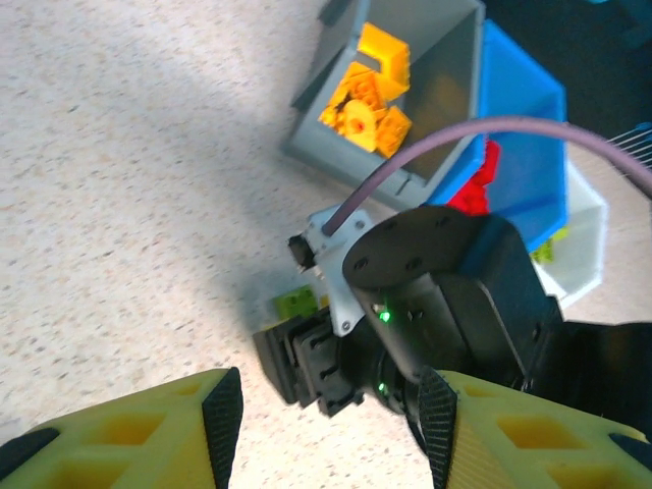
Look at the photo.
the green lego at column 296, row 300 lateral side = Left
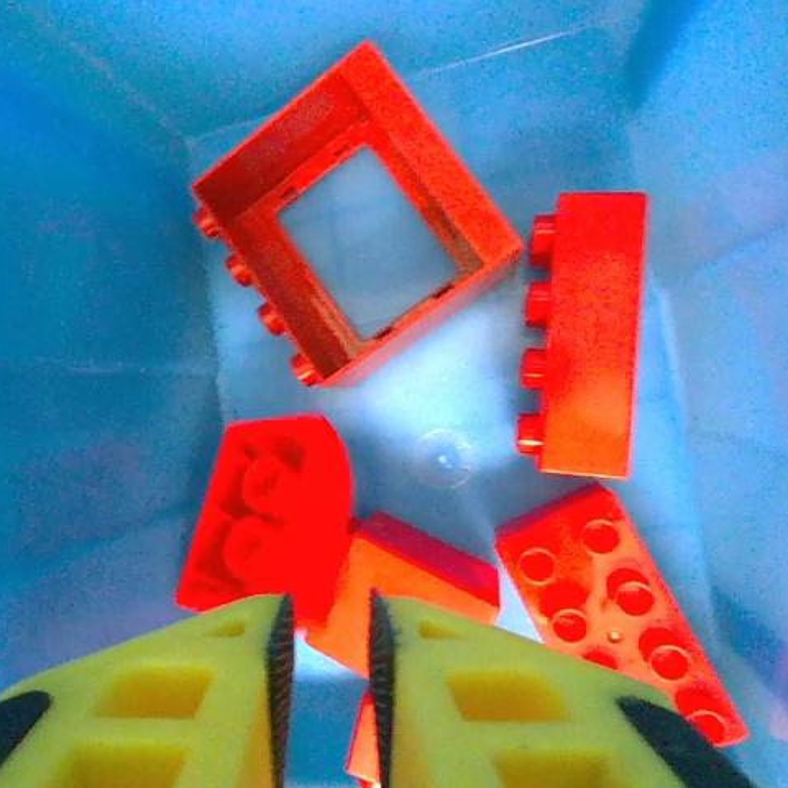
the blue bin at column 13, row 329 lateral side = Left
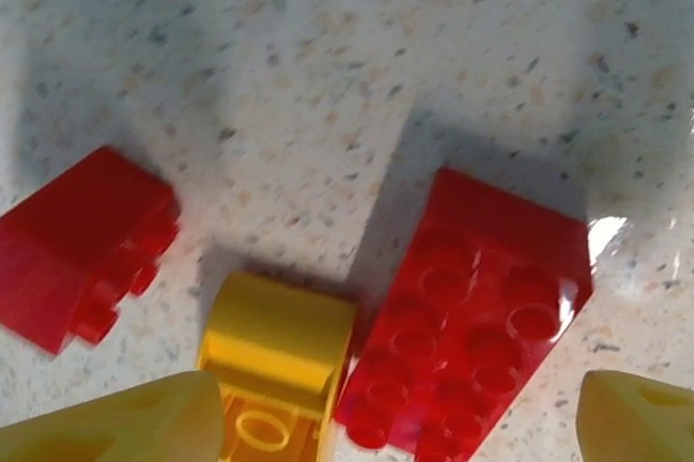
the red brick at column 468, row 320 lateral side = Right
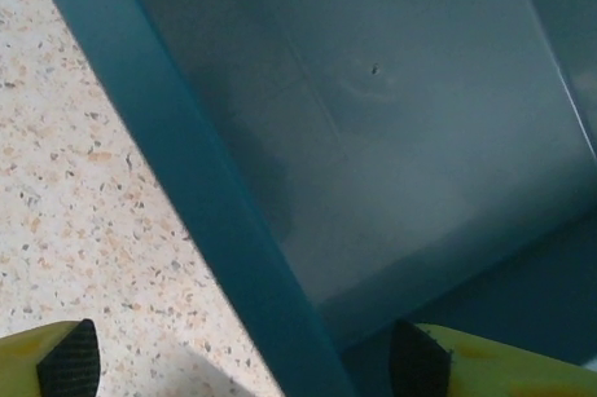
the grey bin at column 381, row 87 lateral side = Right
